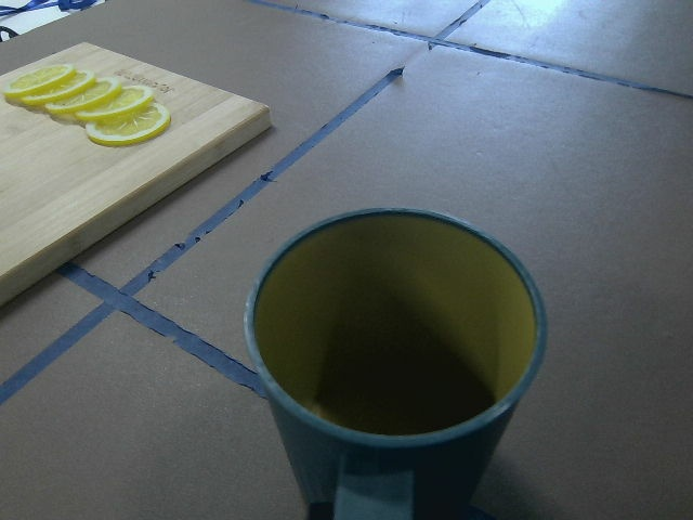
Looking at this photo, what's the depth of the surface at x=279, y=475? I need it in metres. Approx. 0.203 metres
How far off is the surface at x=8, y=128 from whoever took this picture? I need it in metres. Approx. 0.372 metres
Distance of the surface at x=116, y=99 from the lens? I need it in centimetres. Approx. 38.8 centimetres
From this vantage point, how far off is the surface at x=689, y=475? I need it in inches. Approx. 7.8 inches
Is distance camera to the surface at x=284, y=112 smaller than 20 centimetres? No
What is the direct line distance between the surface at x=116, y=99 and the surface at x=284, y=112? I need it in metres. Approx. 0.129 metres
